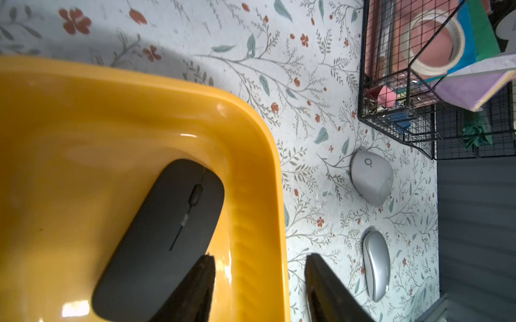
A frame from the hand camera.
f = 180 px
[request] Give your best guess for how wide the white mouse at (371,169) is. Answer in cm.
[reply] 7.8 centimetres
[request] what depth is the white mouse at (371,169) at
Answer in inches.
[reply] 11.2 inches
